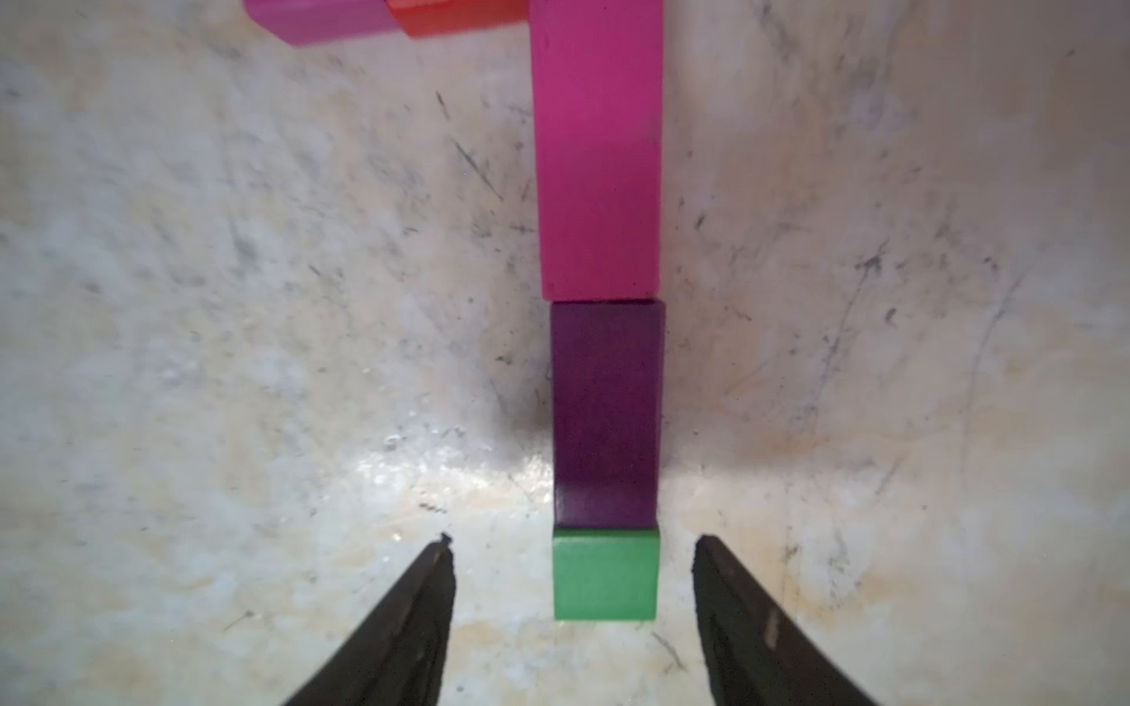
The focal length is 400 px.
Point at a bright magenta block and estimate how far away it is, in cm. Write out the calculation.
Location: (594, 40)
Edge pixels: (537, 150), (660, 150)
Apparent size = 660 − 537 = 123 px
True size ≈ 2.9 cm
Depth = focal length × true size / apparent size = 400 × 2.9 / 123 = 9.4 cm
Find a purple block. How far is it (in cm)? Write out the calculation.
Location: (606, 334)
Edge pixels: (607, 302), (607, 528)
Apparent size = 528 − 302 = 226 px
True size ≈ 5.9 cm
Depth = focal length × true size / apparent size = 400 × 5.9 / 226 = 10.4 cm
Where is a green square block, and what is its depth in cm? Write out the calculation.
Location: (606, 562)
Edge pixels: (553, 574), (657, 574)
Apparent size = 657 − 553 = 104 px
True size ≈ 2.9 cm
Depth = focal length × true size / apparent size = 400 × 2.9 / 104 = 11.2 cm
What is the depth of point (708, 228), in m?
0.109
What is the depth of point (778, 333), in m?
0.115
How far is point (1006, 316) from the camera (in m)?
0.112
